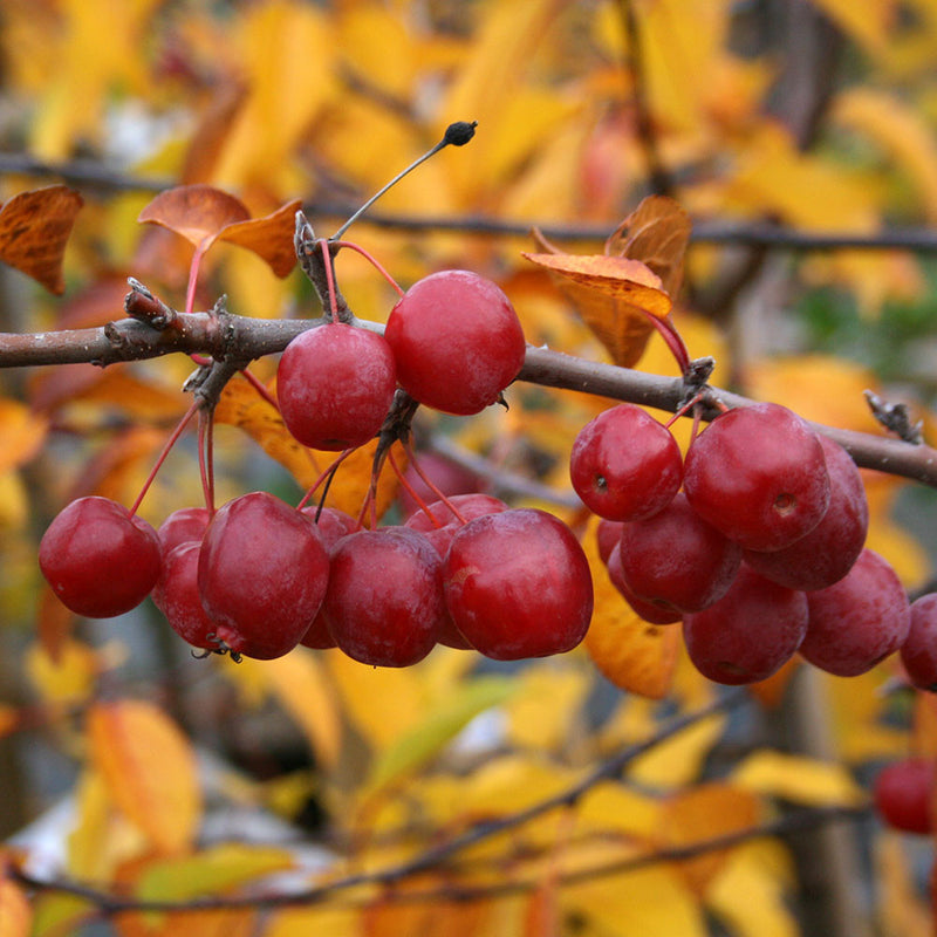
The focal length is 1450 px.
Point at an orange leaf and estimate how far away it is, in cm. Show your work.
Pixel: (627, 637)
Edge pixels: (582, 541), (659, 698)
Apparent span = √((659 − 582)² + (698 − 541)²) = 175 px
Actual span ≈ 3.0 cm
Distance from the camera = focal length × actual span / apparent span = 1450 × 3.0 / 175 = 24.9 cm
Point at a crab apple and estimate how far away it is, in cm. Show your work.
Pixel: (261, 575)
Edge pixels: (259, 492), (264, 658)
Apparent span = √((264 − 259)² + (658 − 492)²) = 166 px
Actual span ≈ 2.3 cm
Distance from the camera = focal length × actual span / apparent span = 1450 × 2.3 / 166 = 20.1 cm
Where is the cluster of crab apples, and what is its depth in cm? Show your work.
Pixel: (329, 552)
Edge pixels: (72, 608), (559, 519)
Apparent span = √((559 − 72)² + (608 − 519)²) = 495 px
Actual span ≈ 6.9 cm
Distance from the camera = focal length × actual span / apparent span = 1450 × 6.9 / 495 = 20.2 cm
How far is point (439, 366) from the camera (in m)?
0.20
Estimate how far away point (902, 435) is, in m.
0.23
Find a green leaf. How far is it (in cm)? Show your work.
Pixel: (438, 729)
Edge pixels: (366, 786), (508, 677)
Apparent span = √((508 − 366)² + (786 − 677)²) = 179 px
Actual span ≈ 4.5 cm
Distance from the camera = focal length × actual span / apparent span = 1450 × 4.5 / 179 = 36.5 cm
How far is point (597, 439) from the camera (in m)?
0.21
